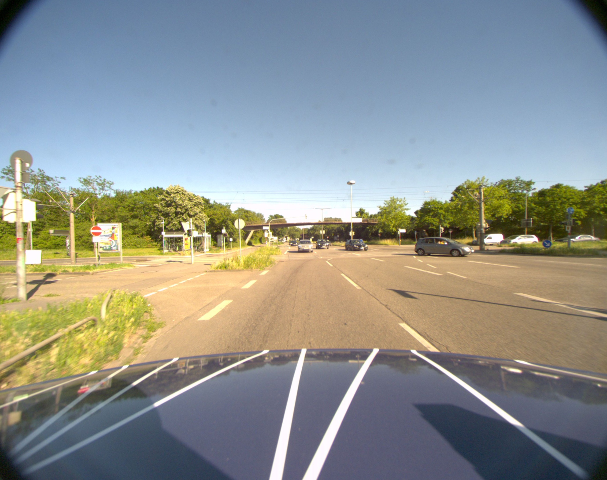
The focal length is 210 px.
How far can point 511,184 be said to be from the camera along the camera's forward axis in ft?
162

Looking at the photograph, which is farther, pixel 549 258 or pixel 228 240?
pixel 228 240

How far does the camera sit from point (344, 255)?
856 inches

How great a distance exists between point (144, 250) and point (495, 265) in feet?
130

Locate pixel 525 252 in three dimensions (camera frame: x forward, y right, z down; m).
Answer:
(17.24, 17.82, 0.82)

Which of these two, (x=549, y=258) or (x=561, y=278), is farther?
(x=549, y=258)

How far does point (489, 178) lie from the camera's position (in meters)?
37.6

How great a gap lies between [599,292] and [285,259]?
54.0ft

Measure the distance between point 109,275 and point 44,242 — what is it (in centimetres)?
4585

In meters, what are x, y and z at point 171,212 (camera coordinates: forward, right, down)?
(32.24, -20.13, -4.52)

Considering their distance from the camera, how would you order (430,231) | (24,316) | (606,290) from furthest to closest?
(430,231) > (606,290) > (24,316)

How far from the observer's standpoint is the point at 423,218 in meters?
54.2

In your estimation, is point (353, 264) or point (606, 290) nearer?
point (606, 290)

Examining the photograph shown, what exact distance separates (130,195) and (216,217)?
1390cm

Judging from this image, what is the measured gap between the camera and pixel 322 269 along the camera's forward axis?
1236 centimetres

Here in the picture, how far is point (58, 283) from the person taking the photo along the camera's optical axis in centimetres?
947

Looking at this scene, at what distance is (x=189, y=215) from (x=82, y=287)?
29404 millimetres

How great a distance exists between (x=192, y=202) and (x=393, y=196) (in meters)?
41.1

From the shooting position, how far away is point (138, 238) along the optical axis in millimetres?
34762

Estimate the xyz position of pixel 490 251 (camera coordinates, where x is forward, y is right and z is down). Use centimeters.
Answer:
(2081, 1816, 92)

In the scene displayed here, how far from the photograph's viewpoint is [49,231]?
39.0 meters

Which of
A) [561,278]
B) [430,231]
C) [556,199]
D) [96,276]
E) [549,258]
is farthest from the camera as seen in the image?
[430,231]

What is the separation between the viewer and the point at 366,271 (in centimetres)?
1078
